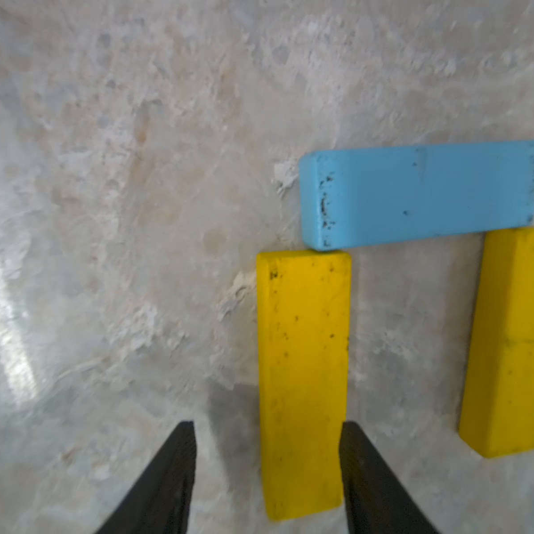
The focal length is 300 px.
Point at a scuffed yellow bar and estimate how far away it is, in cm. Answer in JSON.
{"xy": [302, 360], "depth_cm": 9.9}
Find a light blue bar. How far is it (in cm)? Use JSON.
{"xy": [422, 195], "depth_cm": 9.9}
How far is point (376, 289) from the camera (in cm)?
11.8
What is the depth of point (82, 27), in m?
0.08
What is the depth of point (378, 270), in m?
0.12
